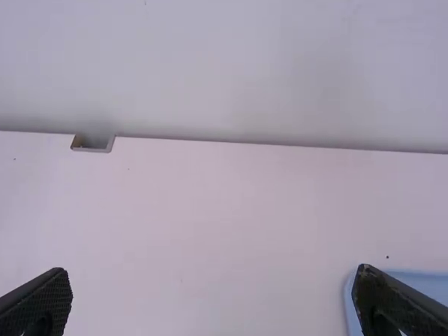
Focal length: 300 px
What's the along-axis gap between the gripper tips and the blue tray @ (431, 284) in centimeters? Use a full sentence. The fingertips would come level with the blue tray after a forward move of 18 centimetres.
In the hand cam, gripper up or down to aim squarely at the blue tray? Use a full sentence. From the wrist cam's viewpoint, getting the tool on the blue tray means going down.
does the gripper need to shift left to line up with the blue tray
Answer yes or no. No
